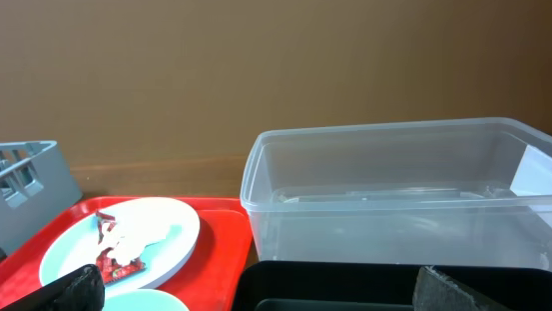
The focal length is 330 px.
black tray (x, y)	x=361, y=293
